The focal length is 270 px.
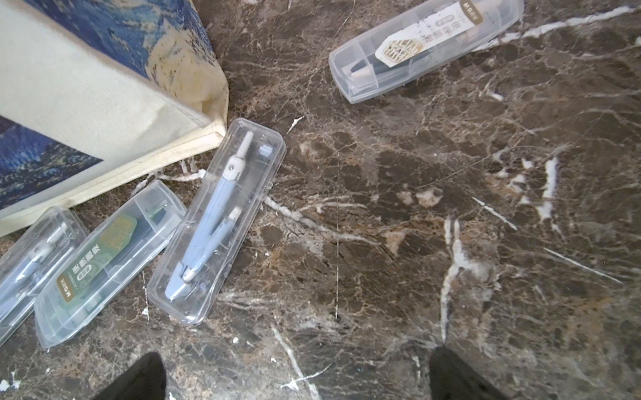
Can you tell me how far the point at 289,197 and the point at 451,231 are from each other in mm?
110

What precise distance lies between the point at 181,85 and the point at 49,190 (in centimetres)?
12.0

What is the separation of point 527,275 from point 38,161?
29.3 centimetres

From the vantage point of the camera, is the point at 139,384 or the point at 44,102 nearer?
the point at 139,384

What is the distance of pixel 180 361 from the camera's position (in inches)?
7.01

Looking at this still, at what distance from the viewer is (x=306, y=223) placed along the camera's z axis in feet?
0.64

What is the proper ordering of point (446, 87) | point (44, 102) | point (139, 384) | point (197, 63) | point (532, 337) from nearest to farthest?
point (139, 384), point (44, 102), point (532, 337), point (197, 63), point (446, 87)

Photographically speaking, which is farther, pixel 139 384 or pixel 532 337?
pixel 532 337

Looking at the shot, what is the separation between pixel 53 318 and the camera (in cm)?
17.7

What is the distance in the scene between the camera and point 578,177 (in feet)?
0.61

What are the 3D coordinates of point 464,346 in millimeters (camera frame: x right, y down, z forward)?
(84, 81, 167)

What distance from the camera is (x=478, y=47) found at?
215mm

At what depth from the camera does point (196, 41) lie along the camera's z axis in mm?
195

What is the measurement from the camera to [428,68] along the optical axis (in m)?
0.20

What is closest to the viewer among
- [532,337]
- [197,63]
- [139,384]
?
[139,384]

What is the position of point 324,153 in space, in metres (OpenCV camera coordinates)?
(0.002, -0.032, 0.206)

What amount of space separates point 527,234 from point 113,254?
277 mm

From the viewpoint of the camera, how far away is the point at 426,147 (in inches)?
7.85

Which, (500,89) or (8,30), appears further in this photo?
(500,89)

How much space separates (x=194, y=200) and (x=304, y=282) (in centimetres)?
9.7

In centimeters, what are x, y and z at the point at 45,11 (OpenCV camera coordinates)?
(-10.6, -6.8, 9.7)

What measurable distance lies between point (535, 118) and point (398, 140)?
8.8 centimetres

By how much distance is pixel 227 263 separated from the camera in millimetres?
183
